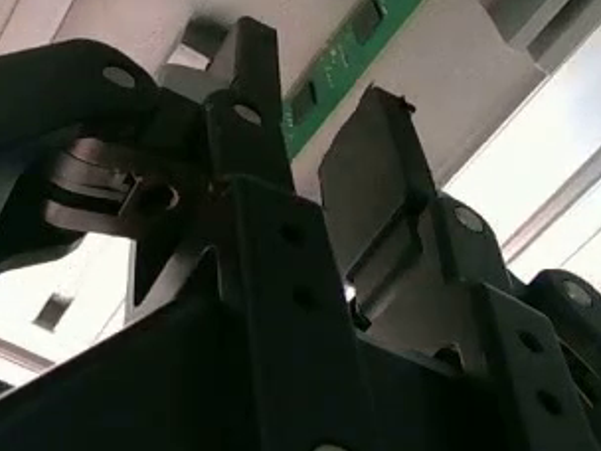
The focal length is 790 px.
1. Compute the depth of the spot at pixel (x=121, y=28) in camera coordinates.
21.4 cm.
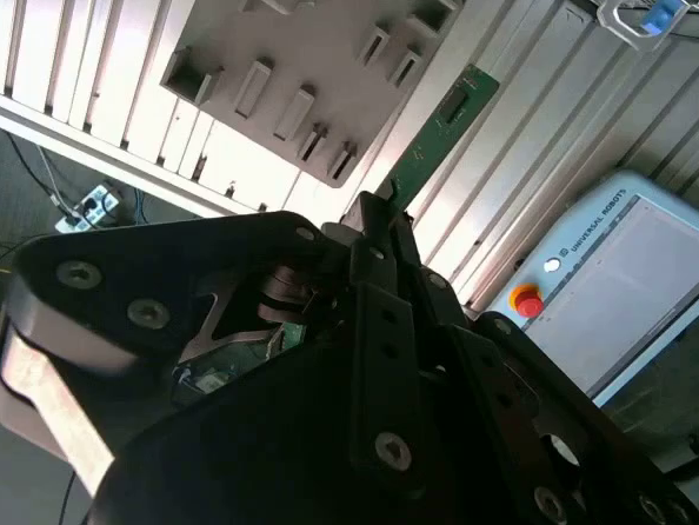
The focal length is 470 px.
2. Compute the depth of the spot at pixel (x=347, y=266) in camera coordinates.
12.3 cm.
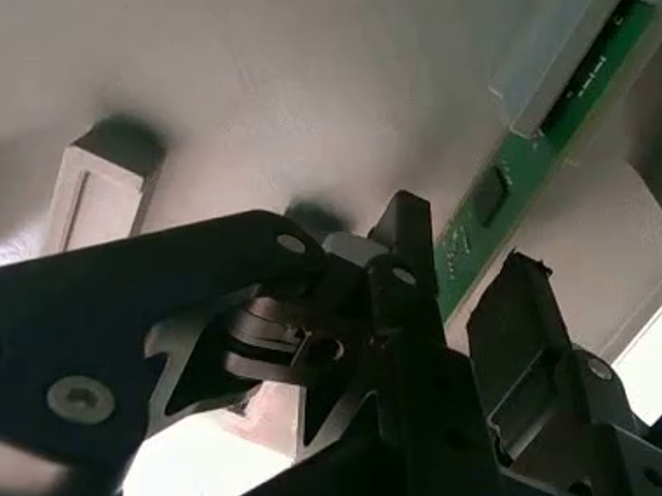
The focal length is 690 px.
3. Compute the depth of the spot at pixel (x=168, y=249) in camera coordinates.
10.3 cm.
